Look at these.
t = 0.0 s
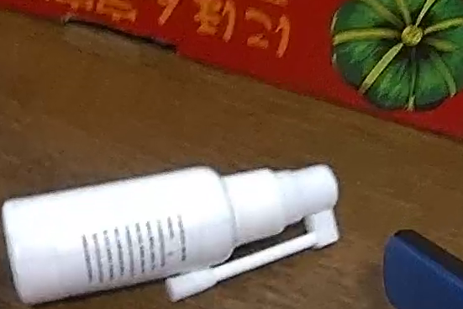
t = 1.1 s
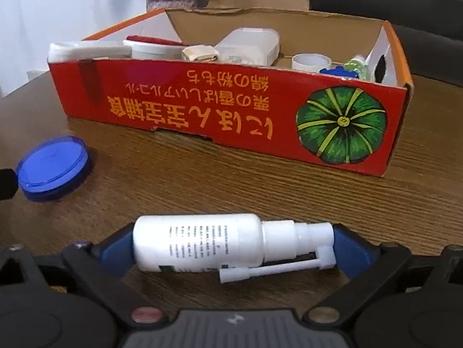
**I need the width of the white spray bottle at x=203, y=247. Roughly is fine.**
3 cm

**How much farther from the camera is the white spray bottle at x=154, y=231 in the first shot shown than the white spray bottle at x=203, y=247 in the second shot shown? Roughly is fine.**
4 cm

